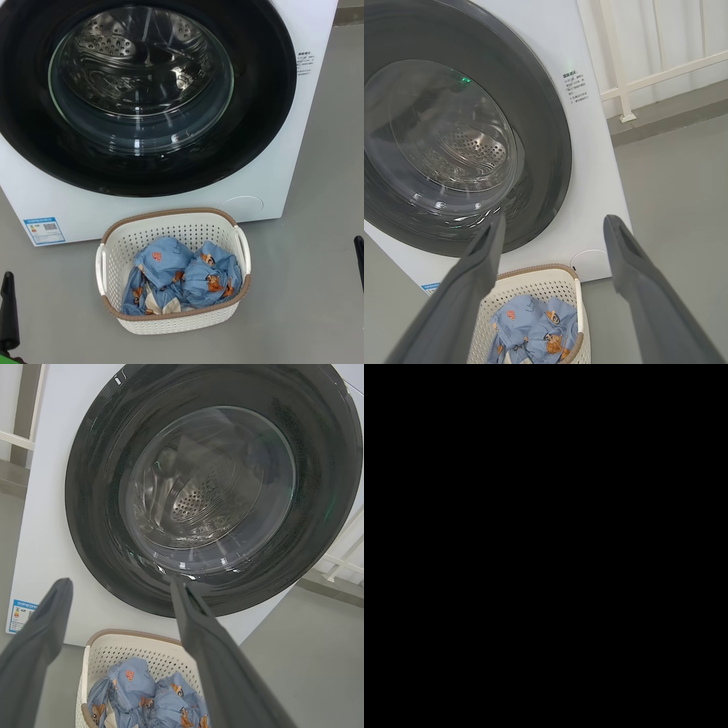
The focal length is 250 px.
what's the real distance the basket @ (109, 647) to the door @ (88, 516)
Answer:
About 305 millimeters.
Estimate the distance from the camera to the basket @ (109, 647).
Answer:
Roughly 516 millimeters from the viewpoint.
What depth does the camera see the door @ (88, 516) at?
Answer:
It's roughly 365 millimeters from the lens.
